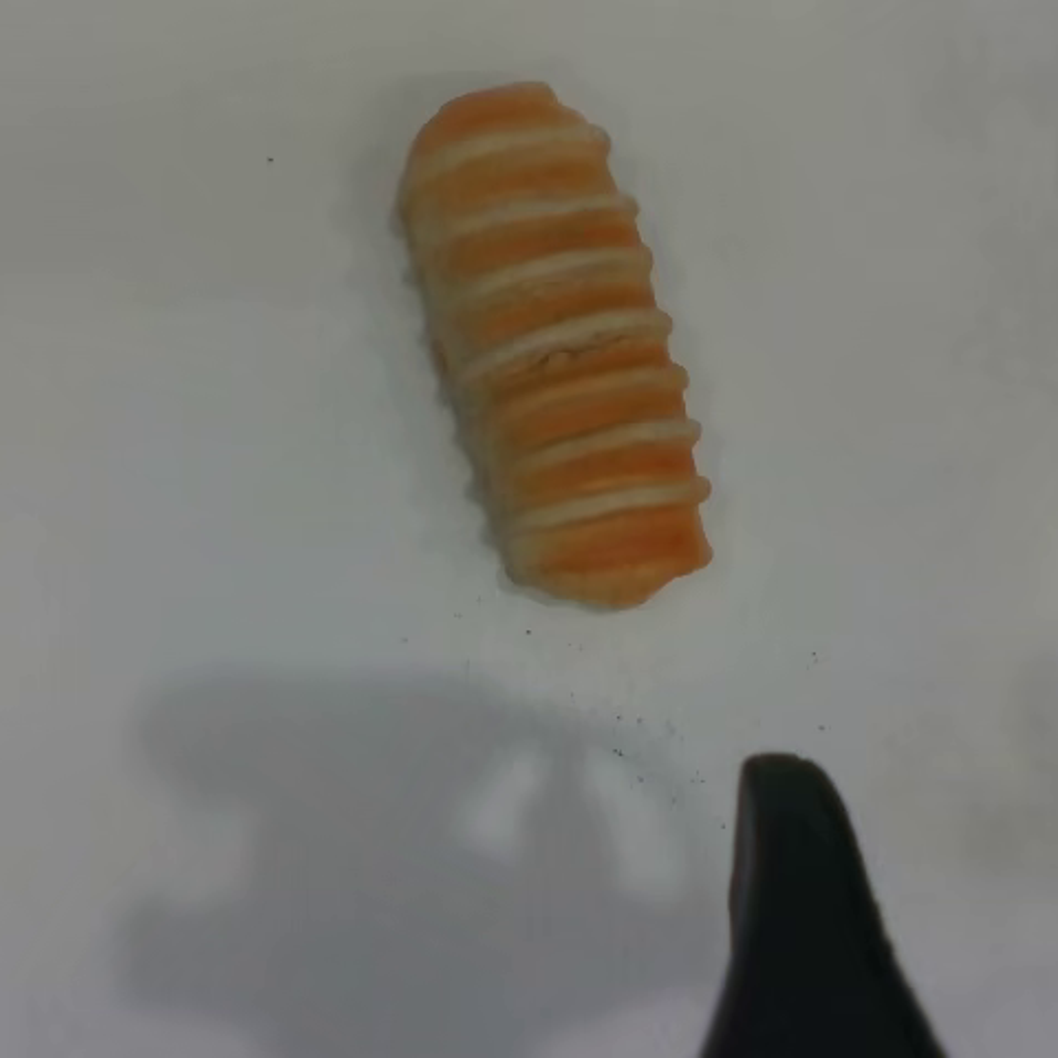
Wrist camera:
distance camera the bread
Measure in centimeters. Roughly is fine. ~32 centimetres
what length is the bread
Measure in centimeters. Roughly is fine. ~13 centimetres
How wide should I open the fingers to get around the bread (centimeters)? Roughly is fine. ~6 centimetres
